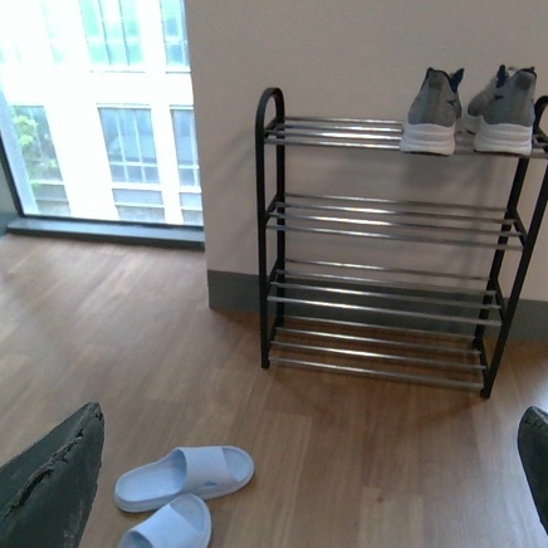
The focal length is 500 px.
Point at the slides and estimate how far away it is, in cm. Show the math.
Position in the image: (184, 478)
Opposite edges: (114, 488), (253, 462)
Size in pixels = √((253 − 114)² + (488 − 462)²) = 141 px
Physical size ≈ 23.2 cm
Distance = focal length × physical size ÷ size in pixels = 500 × 23.2 ÷ 141 = 82.3 cm
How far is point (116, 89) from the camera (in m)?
1.653
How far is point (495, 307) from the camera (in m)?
1.145
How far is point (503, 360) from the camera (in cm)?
112.7
